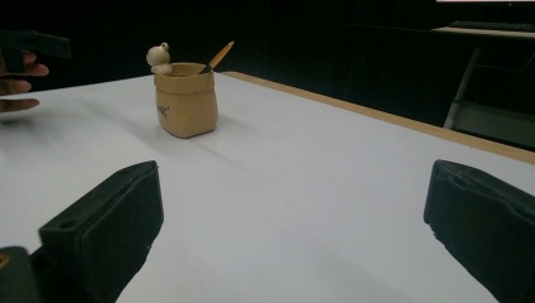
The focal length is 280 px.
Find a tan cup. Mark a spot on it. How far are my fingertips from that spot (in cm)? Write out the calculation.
Where the fingertips would meet: pixel (288, 167), depth: about 11.2 cm
Tan cup: pixel (186, 102), depth: about 32.2 cm
Ahead = object depth - fingertip depth = 32.2 - 11.2 = 21.0 cm
Right of the fingertips: about -10.4 cm
Down from the fingertips: about -6.3 cm
Straight-line distance = sqrt(ahead^2 + right^2 + down^2) = sqrt(21.0^2 + (-10.4)^2 + (-6.3)^2) = 24.3 cm
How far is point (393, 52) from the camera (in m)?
1.723
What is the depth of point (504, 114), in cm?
139.3
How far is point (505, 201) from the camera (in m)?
0.063
